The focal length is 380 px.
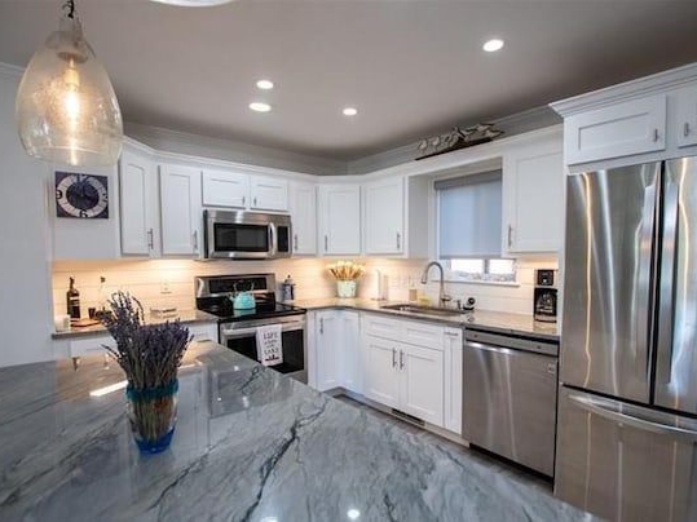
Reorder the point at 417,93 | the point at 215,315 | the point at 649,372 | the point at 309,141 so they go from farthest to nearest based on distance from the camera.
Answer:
the point at 309,141
the point at 215,315
the point at 417,93
the point at 649,372

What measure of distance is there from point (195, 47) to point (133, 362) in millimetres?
1738

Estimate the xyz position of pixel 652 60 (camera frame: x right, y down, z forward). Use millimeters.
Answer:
(1726, -1143, 2174)

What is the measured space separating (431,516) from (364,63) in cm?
216

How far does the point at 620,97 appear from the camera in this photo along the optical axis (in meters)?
1.94

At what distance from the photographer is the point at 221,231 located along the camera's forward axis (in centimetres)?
330

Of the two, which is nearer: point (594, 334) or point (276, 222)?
point (594, 334)

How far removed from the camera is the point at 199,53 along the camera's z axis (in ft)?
6.62

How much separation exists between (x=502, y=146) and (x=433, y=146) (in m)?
0.70

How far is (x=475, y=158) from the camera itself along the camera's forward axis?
2.99 meters

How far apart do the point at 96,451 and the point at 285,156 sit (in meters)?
3.51

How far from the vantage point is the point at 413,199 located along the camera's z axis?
359 cm

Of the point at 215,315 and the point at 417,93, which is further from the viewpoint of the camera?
the point at 215,315

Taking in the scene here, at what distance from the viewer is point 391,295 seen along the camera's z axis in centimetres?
408

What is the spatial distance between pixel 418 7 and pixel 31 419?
82.9 inches

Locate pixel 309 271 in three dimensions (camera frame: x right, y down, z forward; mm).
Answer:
(-437, 123, 4254)

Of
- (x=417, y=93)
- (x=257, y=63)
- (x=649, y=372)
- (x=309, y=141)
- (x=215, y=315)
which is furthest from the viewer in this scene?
(x=309, y=141)

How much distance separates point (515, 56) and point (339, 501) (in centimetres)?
229

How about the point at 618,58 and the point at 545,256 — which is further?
the point at 545,256

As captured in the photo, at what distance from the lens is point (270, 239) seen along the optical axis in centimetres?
356

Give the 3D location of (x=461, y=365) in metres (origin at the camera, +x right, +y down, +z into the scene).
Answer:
(0.80, 0.74, 2.70)

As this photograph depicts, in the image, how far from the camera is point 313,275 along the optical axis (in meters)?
4.28

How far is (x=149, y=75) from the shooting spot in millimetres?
2263
